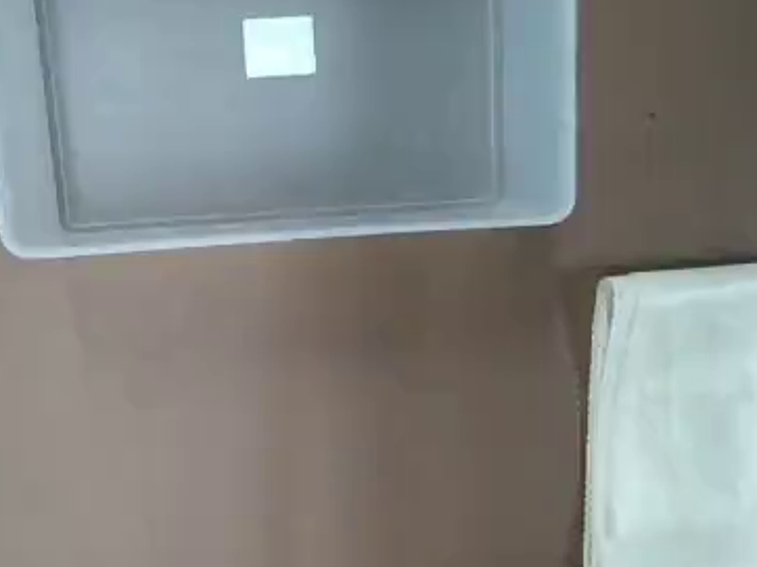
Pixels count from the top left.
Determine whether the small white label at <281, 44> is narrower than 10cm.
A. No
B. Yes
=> B.
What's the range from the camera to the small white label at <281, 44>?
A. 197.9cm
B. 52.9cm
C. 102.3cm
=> B.
